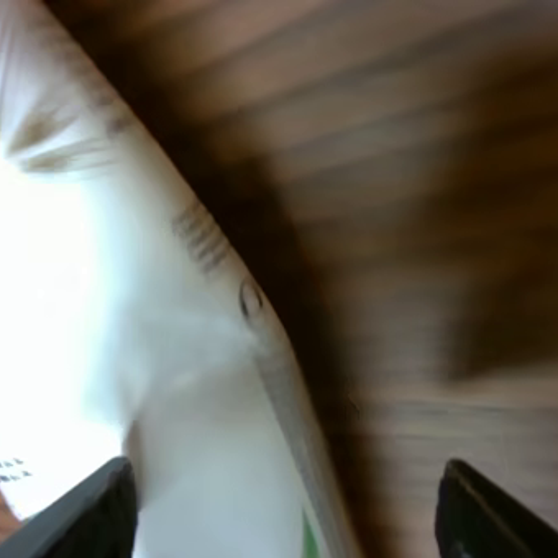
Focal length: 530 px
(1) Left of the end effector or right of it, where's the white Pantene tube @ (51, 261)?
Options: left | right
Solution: left
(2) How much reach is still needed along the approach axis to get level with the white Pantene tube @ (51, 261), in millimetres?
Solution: 9 mm
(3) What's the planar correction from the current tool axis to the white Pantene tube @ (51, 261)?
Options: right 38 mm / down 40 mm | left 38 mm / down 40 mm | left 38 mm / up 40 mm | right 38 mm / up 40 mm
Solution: left 38 mm / up 40 mm
